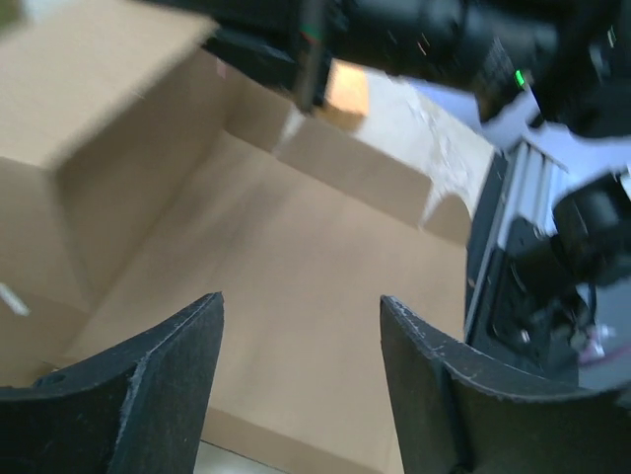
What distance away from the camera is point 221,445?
0.255m

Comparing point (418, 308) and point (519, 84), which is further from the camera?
point (418, 308)

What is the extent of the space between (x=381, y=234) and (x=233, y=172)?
0.166 meters

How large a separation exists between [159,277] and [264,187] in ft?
0.454

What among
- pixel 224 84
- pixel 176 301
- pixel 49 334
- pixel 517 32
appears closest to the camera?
pixel 517 32

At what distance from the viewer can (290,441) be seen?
0.273 meters

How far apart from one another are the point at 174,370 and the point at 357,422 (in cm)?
23.7

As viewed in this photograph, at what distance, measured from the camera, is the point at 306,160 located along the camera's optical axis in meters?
0.428

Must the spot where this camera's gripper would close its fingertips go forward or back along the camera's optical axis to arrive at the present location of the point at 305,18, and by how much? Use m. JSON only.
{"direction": "forward", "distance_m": 0.020}

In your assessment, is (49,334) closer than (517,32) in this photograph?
No

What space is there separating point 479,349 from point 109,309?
328mm

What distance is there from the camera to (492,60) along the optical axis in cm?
19.3

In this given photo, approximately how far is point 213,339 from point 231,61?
0.439 ft

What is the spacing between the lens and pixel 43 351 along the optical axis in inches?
9.69

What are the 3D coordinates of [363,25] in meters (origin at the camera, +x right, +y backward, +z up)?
(0.020, -0.185, 0.104)

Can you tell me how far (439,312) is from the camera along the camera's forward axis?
38.6 cm

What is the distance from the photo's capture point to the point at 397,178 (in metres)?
0.472

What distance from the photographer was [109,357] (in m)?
0.085

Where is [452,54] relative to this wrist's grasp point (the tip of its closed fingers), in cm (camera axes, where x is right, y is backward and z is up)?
(7.4, -4.6, 11.9)

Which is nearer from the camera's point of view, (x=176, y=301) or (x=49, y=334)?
(x=49, y=334)

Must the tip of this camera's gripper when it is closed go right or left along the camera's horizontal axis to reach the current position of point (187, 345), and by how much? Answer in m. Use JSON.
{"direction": "left", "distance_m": 0.030}

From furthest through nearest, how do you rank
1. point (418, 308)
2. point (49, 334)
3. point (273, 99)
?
point (273, 99) > point (418, 308) > point (49, 334)

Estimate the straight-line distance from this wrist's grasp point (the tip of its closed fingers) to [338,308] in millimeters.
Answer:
202

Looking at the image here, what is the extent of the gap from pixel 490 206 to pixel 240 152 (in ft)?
1.118

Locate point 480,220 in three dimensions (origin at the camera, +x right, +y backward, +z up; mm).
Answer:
(206, -497, 25)

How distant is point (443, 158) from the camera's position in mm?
532

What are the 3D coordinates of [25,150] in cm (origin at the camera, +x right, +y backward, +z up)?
(-8.3, -10.7, 2.5)
